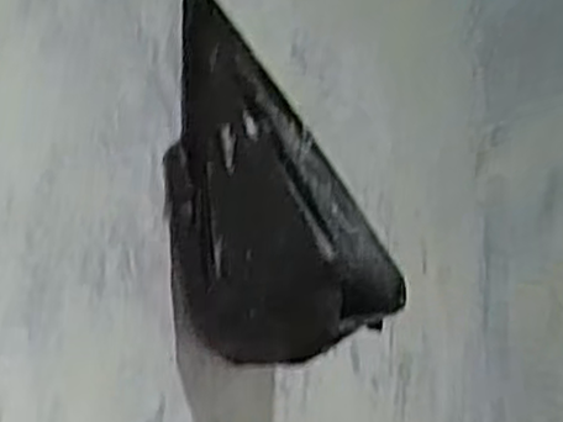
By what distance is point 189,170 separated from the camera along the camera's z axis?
58.5 cm

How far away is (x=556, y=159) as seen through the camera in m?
1.093

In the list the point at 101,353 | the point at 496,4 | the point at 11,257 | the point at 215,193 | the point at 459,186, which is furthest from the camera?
the point at 496,4

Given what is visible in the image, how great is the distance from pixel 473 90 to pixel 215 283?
0.626 meters

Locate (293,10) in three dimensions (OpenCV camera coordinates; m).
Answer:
(0.009, -0.155, 0.744)

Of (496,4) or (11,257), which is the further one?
(496,4)

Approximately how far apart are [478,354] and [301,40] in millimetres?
489

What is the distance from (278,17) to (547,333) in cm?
55.9

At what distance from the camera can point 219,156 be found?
1.897ft

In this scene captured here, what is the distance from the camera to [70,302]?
501mm

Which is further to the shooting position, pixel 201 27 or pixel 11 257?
pixel 201 27

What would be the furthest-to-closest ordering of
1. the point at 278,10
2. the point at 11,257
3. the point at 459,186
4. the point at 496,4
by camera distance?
1. the point at 496,4
2. the point at 459,186
3. the point at 278,10
4. the point at 11,257

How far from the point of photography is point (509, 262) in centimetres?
111.1

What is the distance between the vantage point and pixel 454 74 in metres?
1.071

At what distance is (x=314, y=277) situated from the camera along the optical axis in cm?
55.1

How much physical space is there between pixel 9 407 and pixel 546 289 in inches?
30.39

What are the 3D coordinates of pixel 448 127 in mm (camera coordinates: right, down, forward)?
(182, -91, 1044)

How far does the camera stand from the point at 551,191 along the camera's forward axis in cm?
109.4

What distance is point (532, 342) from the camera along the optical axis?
1107 millimetres

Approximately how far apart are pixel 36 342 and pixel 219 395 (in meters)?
0.172

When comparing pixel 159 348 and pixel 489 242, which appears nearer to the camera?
pixel 159 348

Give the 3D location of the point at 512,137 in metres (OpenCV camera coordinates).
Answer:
(0.268, -0.085, 1.106)

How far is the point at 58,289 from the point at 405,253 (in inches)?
19.05
